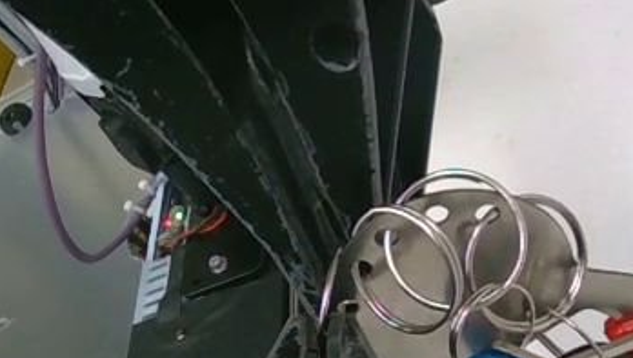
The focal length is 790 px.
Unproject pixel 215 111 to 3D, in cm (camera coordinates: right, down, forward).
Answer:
(-1.7, -1.1, 13.4)

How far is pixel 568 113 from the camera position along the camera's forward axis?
49.0 cm

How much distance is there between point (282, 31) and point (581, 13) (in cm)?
47.1

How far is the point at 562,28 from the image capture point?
21.37 inches

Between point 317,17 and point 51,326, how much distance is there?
1.867ft

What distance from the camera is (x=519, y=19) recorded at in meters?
0.57

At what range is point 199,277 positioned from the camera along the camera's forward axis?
1.839ft

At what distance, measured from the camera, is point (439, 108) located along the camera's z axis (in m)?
0.56

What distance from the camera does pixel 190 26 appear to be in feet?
0.41

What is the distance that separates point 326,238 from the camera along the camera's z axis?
0.490 ft

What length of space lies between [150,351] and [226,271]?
7.8 centimetres

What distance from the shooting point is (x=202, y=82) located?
13.0 cm

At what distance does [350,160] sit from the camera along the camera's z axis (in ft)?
0.46

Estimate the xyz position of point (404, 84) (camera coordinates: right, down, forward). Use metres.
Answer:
(0.020, -0.021, 0.175)

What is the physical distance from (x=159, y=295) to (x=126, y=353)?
0.159ft

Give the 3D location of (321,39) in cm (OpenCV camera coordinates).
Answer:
(0.1, -2.2, 12.5)

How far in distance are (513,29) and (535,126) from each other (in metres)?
0.10
